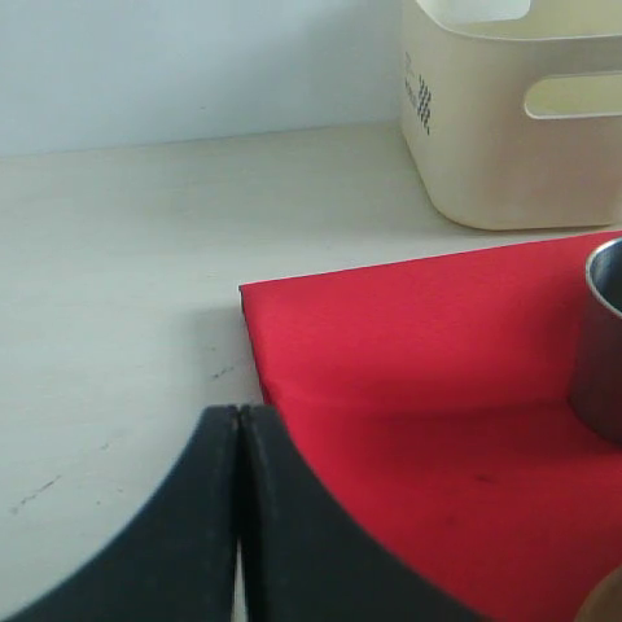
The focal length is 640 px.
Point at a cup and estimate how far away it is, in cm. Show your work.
Position in the image: (617, 337)
Opposite edges: (610, 241), (610, 439)
Span in the image = 439 - 241 = 198 px
Physical span ≈ 9.5 cm
Depth = focal length × physical span / span in the image = 640 × 9.5 / 198 = 30.7 cm
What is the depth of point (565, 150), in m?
0.435
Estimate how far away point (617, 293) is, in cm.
32.1
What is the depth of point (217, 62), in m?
0.627
